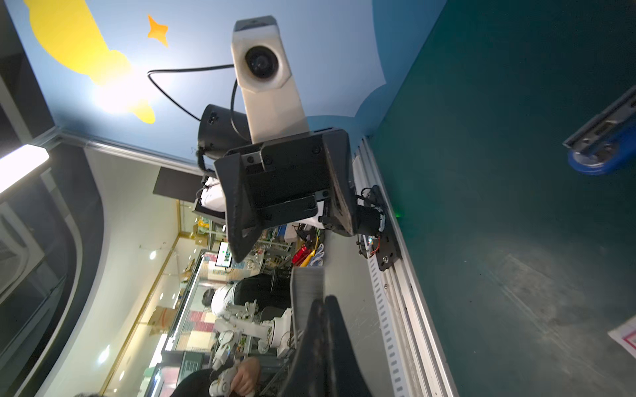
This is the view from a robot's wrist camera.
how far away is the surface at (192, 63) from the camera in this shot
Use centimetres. ~60.5 cm.
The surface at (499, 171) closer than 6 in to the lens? Nope.
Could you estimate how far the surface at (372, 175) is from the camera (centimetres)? ~64.1 cm.
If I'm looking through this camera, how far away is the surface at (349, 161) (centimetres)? ~16.6 cm.
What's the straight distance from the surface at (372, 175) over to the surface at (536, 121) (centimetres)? ~39.0 cm.
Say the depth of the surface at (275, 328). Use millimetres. ~932 mm.
